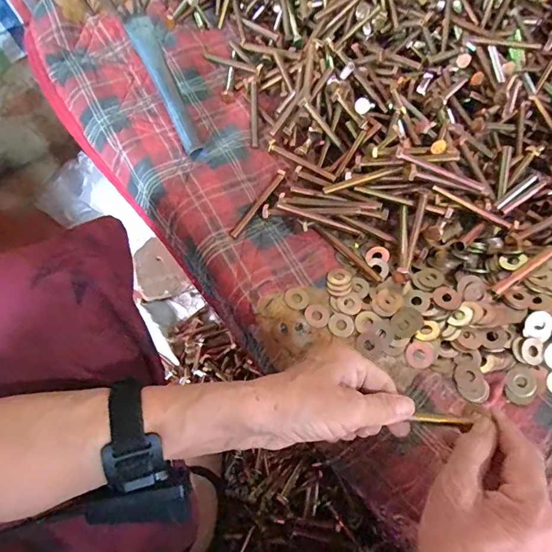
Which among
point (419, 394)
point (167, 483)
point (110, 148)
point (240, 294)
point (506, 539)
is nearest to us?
point (506, 539)

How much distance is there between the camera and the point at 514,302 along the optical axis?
1.253 feet

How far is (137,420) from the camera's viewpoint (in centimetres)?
26.2

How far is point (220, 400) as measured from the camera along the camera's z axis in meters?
0.266

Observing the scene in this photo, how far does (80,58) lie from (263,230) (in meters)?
0.367

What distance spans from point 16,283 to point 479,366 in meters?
0.391

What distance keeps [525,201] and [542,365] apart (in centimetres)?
19.7

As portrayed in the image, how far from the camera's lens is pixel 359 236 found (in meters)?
0.444

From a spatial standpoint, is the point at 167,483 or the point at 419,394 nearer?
the point at 167,483

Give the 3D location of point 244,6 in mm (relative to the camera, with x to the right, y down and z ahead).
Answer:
(-45, -393, 589)

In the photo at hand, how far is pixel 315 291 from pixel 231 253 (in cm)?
9.6

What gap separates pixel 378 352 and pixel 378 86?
1.201 feet

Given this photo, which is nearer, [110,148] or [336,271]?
[336,271]

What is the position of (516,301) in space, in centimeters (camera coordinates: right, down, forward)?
(22.7, 2.4, 38.2)

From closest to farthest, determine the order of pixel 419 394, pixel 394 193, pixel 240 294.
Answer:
pixel 419 394
pixel 240 294
pixel 394 193

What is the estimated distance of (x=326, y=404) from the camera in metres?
0.266

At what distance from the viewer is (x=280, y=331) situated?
38.6 cm

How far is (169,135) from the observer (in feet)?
1.625

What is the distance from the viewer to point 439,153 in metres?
0.425

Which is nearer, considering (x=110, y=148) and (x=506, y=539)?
(x=506, y=539)

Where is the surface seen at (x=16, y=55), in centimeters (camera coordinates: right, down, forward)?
(-53.1, -45.1, 82.6)

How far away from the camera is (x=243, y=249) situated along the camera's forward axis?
0.428 metres

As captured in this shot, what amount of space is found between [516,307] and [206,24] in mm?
547
